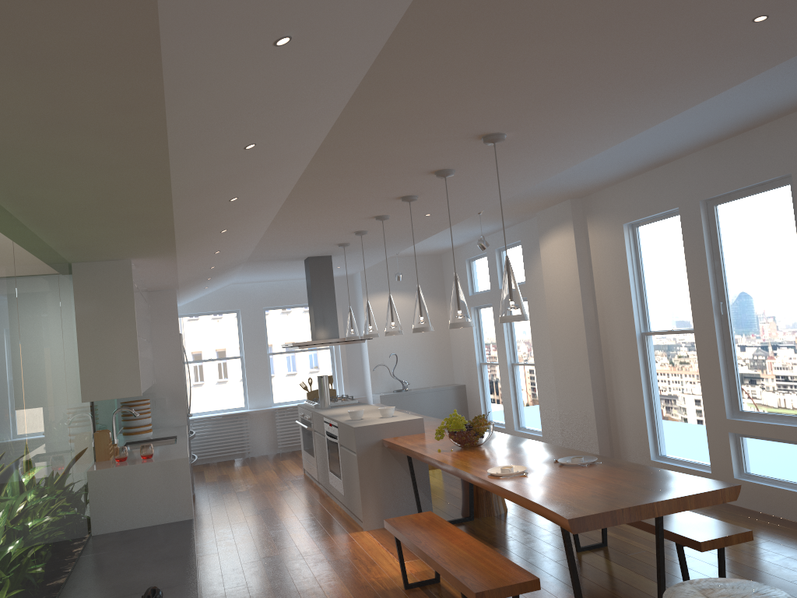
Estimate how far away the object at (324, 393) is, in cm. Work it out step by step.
Edge pixels: (323, 375), (325, 408)
Physical size ≈ 36.0 cm
Apparent size = sqrt((325 - 323)^2 + (408 - 375)^2) = 33 px
Focal length ≈ 690 px
Depth = focal length * physical size / apparent size = 690 * 36.0 / 33 = 752.7 cm
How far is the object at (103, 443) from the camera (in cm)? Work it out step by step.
Edge pixels: (103, 429), (104, 461)
Physical size ≈ 24.3 cm
Apparent size = sqrt((104 - 103)^2 + (461 - 429)^2) = 32 px
Depth = focal length * physical size / apparent size = 690 * 24.3 / 32 = 524.0 cm
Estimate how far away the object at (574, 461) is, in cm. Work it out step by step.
Edge pixels: (556, 460), (598, 461)
Physical size ≈ 24.0 cm
Apparent size = sqrt((598 - 556)^2 + (461 - 460)^2) = 42 px
Depth = focal length * physical size / apparent size = 690 * 24.0 / 42 = 394.3 cm
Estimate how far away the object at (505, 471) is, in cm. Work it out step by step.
Edge pixels: (487, 473), (526, 468)
Physical size ≈ 22.0 cm
Apparent size = sqrt((526 - 487)^2 + (473 - 468)^2) = 39 px
Depth = focal length * physical size / apparent size = 690 * 22.0 / 39 = 389.2 cm
